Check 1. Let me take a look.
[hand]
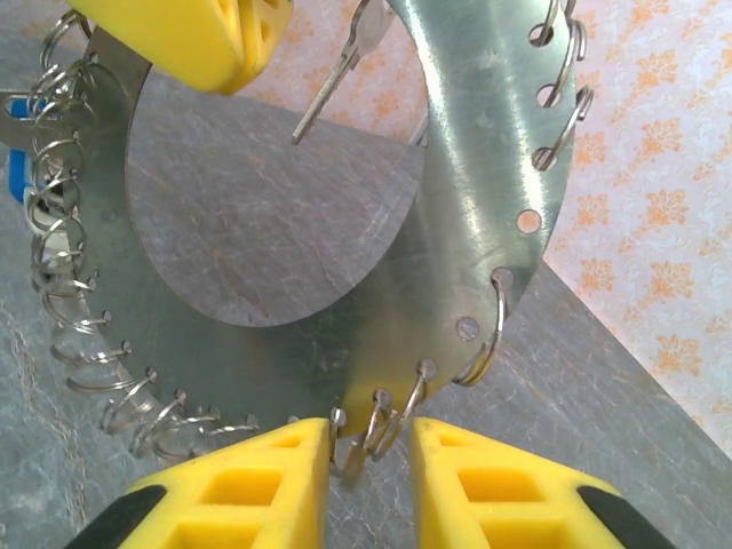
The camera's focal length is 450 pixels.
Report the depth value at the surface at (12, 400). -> I'd say 21.2 cm.
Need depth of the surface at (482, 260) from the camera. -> Close to 9.1 cm.
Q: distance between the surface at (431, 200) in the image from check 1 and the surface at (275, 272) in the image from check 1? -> That's roughly 29.3 cm.
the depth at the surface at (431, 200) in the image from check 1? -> 9.4 cm from the camera.
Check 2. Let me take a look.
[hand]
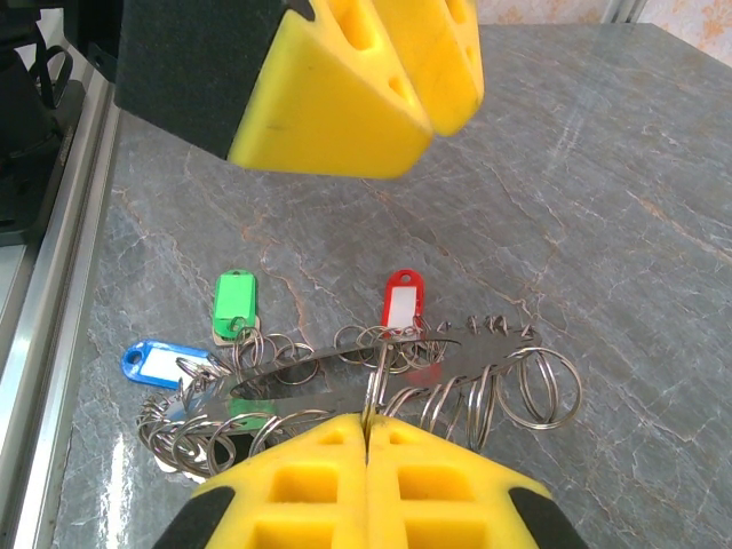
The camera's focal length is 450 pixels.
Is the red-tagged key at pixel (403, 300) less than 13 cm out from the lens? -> no
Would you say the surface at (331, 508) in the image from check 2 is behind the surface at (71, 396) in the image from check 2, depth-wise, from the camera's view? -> no
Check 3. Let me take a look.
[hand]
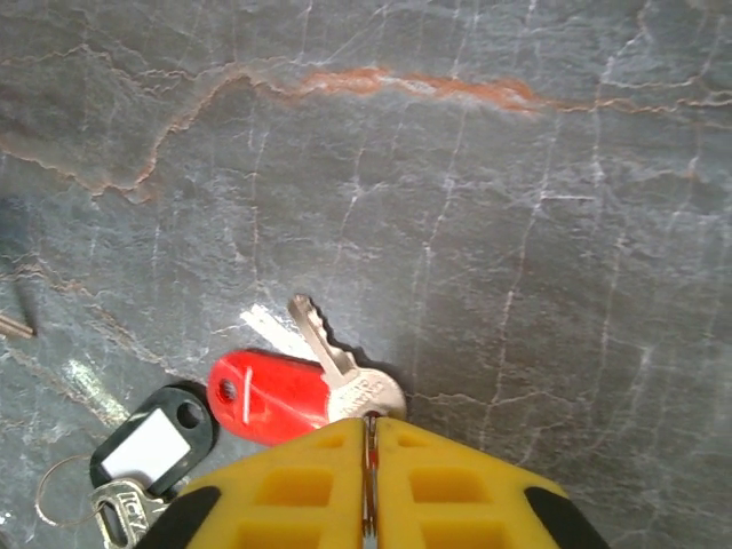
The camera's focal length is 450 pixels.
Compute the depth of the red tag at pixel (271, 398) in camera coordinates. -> About 10.8 cm from the camera.
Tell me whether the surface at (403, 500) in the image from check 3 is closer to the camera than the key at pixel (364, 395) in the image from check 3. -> yes
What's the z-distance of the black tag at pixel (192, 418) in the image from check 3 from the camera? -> Roughly 11.9 cm.
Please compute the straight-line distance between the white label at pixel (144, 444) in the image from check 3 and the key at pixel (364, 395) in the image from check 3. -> Roughly 6.8 cm in a straight line.
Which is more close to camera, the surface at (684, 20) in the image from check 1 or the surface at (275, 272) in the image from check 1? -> the surface at (275, 272) in the image from check 1
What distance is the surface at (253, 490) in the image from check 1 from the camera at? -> It's 7.2 cm away.
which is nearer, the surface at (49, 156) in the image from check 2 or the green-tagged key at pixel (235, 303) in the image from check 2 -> The green-tagged key at pixel (235, 303) in the image from check 2 is closer to the camera.
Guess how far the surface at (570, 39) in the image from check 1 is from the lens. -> About 8.4 cm from the camera.
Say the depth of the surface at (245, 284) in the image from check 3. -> Approximately 11.3 cm.
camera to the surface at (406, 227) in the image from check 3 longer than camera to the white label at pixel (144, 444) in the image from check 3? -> no
